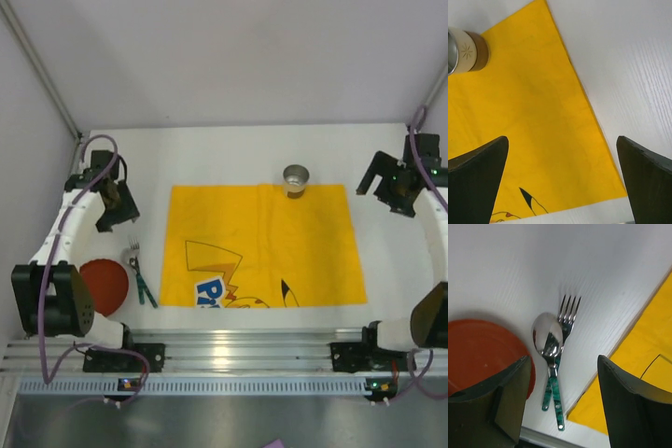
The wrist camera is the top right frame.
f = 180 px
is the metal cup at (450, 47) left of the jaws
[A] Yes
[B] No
[A] Yes
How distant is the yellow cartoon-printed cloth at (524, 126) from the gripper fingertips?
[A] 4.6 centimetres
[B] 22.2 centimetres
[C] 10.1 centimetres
[B] 22.2 centimetres
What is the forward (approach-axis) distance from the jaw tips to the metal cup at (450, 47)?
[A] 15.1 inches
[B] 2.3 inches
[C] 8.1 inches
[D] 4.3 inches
[C] 8.1 inches
